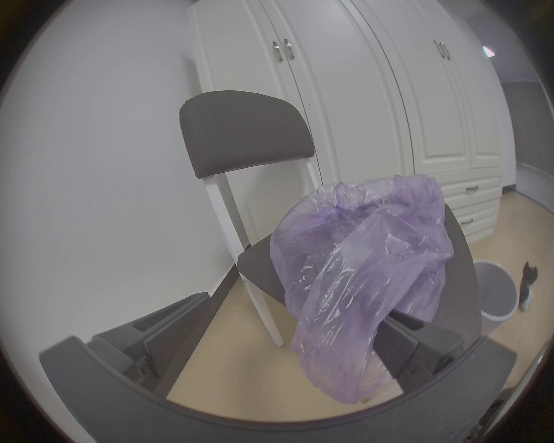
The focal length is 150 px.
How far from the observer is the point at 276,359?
409mm

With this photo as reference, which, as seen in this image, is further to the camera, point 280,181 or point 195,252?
point 195,252

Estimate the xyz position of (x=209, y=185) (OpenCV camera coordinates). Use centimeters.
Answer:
(-13.3, -7.4, 28.0)

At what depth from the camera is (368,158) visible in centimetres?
49.1

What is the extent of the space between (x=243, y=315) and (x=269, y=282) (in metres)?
0.583

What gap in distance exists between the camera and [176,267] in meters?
0.551

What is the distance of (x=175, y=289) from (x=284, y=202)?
23.43 inches

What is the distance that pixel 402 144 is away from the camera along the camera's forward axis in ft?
1.417

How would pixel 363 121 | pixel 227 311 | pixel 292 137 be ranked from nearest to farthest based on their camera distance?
1. pixel 292 137
2. pixel 363 121
3. pixel 227 311

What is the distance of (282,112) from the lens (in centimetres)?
37.5

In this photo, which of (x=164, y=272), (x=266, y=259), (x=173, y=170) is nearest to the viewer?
(x=266, y=259)

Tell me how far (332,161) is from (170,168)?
0.708 metres

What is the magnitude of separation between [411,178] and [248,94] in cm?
44.0

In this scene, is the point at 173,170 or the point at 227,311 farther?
the point at 227,311

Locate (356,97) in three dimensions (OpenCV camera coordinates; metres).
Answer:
(0.295, -0.463, 0.409)

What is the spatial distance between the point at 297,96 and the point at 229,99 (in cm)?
32.0

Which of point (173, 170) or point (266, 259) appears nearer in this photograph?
point (266, 259)

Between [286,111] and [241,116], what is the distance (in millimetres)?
168

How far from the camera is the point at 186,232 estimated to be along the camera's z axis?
636 mm

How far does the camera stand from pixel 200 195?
0.754 meters

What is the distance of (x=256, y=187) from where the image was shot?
635 mm

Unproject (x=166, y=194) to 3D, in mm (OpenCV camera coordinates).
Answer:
(-478, -119, 557)

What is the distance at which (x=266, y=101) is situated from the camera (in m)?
0.343
